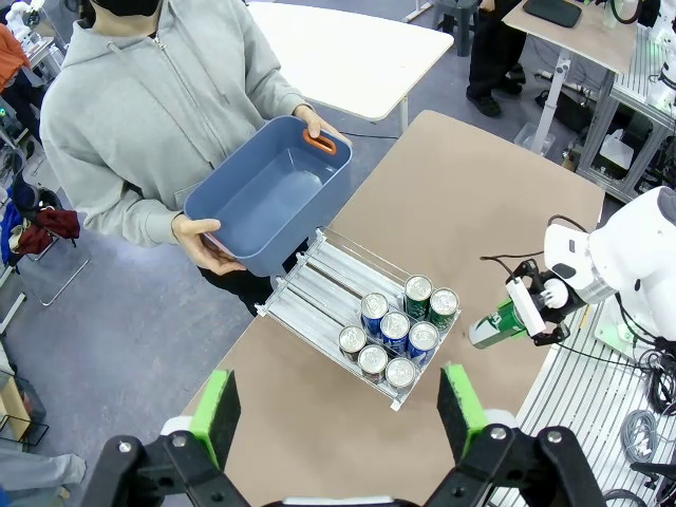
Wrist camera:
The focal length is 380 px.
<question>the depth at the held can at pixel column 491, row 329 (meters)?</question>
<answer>0.601</answer>
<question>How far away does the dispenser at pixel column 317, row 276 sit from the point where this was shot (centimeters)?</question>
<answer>87.0</answer>
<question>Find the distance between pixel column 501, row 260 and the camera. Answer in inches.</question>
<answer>32.5</answer>
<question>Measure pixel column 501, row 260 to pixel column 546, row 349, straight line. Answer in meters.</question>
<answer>0.230</answer>
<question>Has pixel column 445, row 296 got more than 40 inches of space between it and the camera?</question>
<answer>no</answer>
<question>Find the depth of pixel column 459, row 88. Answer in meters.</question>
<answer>2.418</answer>
